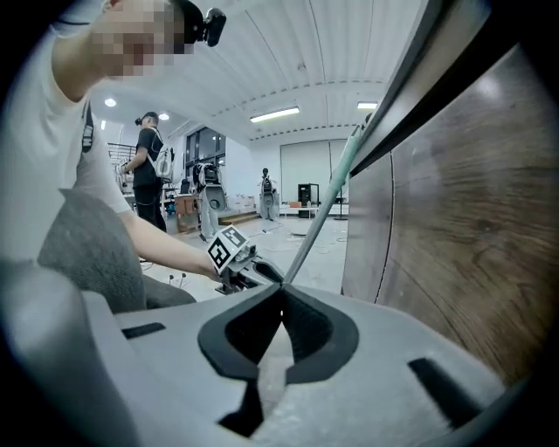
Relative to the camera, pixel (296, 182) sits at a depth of 182.6 in.
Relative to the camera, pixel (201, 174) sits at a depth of 70.6 in.
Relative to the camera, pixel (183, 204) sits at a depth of 88.4 in.
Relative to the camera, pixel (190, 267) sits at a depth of 10.5 in.
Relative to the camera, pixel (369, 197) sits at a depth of 13.0 in.
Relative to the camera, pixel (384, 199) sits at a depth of 9.5 in.
